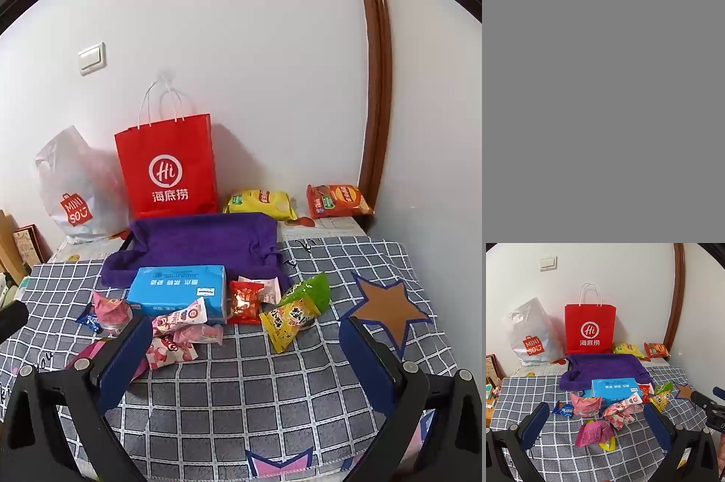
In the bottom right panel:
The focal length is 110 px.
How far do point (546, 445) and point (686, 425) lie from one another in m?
0.453

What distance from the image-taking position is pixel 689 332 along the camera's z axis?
1.854 feet

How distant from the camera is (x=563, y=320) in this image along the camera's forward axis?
21.49 inches

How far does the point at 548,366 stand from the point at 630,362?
1.347 ft

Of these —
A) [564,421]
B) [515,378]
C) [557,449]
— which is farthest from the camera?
[515,378]

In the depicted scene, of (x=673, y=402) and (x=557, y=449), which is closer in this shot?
(x=557, y=449)

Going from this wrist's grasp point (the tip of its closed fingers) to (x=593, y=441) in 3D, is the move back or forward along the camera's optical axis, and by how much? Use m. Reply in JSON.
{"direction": "forward", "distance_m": 0.072}

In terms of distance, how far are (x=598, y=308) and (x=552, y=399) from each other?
0.412 meters

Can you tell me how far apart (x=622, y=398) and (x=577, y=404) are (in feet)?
0.440

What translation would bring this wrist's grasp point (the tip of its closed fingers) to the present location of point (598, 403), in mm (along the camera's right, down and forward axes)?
(-7, 67, 162)

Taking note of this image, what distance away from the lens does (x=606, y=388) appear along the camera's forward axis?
0.342 metres

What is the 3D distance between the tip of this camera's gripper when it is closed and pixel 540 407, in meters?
0.067

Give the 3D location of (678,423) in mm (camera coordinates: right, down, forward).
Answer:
(261, 203, 294)

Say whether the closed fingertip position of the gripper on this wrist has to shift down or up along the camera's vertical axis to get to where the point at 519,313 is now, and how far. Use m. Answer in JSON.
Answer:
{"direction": "up", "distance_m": 0.242}

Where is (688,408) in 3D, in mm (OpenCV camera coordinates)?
(354, 180, 347)

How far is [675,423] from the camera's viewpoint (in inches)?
11.60

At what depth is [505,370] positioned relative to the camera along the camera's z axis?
59.0 centimetres

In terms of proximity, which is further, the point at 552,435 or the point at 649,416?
the point at 552,435

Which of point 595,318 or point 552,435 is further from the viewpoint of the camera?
point 595,318

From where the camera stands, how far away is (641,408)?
12.58 inches

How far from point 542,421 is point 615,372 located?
1.455ft

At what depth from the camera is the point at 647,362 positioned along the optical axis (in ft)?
2.043

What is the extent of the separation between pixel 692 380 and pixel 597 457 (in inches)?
26.97

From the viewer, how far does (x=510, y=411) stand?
0.824 ft

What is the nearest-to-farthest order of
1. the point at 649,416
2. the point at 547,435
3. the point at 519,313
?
the point at 649,416, the point at 547,435, the point at 519,313

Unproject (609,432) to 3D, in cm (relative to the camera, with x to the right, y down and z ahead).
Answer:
(1.3, 17.4, 24.2)

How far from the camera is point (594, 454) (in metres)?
0.211
